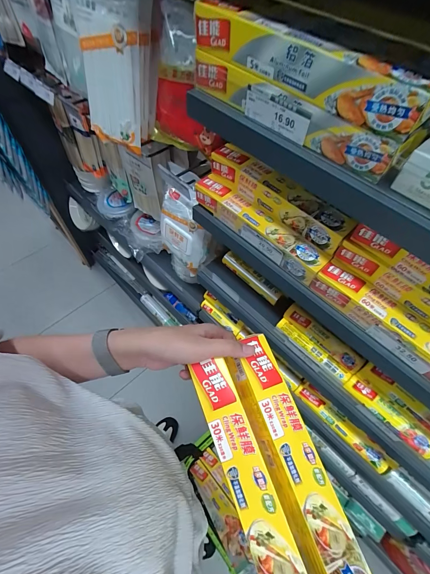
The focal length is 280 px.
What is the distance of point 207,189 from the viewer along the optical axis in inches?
23.28

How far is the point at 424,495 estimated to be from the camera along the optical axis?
680mm

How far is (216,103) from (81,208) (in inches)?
46.53

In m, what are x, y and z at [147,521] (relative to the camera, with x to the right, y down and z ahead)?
(-0.070, 0.243, 0.280)

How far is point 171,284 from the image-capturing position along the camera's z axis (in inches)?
44.41

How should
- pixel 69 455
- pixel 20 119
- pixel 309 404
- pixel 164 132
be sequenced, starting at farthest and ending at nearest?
pixel 20 119 > pixel 309 404 > pixel 164 132 > pixel 69 455

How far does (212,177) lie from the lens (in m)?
0.623

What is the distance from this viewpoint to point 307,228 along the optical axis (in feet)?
1.674

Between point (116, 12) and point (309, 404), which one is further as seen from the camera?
point (309, 404)

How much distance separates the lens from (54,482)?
22.5 cm

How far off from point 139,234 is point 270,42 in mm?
855

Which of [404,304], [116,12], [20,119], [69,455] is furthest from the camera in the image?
[20,119]

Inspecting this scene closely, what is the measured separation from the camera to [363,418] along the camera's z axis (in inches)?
25.05

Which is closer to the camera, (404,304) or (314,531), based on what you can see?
(314,531)

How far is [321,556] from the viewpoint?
0.273 metres

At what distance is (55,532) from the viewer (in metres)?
0.199

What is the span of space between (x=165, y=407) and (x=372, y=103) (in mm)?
1314

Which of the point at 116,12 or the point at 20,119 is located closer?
the point at 116,12

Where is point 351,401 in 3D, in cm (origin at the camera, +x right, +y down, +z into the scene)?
(31.7, 26.7, 64.4)

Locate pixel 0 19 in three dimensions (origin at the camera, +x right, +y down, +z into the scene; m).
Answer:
(-0.632, -0.782, 0.858)

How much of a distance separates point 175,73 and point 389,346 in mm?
630

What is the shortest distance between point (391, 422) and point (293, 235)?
0.449 m

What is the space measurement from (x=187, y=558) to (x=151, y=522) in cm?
11.9
